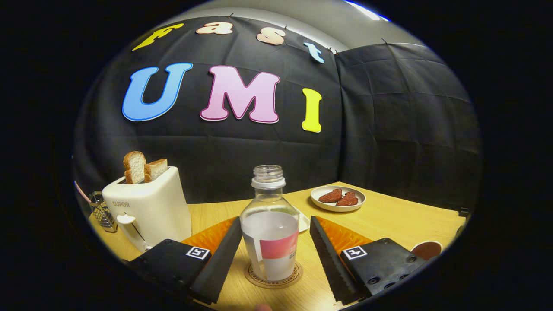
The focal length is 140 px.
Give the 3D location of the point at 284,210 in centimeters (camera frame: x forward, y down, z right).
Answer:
(12.3, 5.2, 0.3)

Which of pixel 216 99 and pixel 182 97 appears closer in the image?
pixel 182 97

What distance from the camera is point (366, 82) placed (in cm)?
79.9

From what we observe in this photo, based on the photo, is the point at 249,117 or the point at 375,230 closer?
the point at 375,230

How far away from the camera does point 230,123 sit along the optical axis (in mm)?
487

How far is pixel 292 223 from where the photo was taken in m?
0.119

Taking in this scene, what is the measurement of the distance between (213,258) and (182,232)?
17.7cm

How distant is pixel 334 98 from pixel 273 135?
2.112ft

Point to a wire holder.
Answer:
(103, 211)

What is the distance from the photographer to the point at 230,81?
1.497 ft

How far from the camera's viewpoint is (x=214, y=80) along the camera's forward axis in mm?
417

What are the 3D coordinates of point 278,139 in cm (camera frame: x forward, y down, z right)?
(62.3, -11.2, -1.2)

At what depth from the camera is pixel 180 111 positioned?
1.202 ft

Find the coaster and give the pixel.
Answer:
(275, 284)

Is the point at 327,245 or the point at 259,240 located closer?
the point at 327,245

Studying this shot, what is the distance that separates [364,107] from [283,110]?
67.9 cm

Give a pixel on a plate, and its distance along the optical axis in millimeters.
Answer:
[338,198], 445 millimeters

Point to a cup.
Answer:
(426, 249)

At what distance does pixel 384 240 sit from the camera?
0.208 ft

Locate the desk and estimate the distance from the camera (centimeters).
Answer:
(389, 220), 27.8 centimeters

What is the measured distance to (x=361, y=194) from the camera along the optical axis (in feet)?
1.456

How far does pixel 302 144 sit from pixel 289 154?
10.3 cm

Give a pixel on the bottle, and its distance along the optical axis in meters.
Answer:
(269,224), 0.113 meters
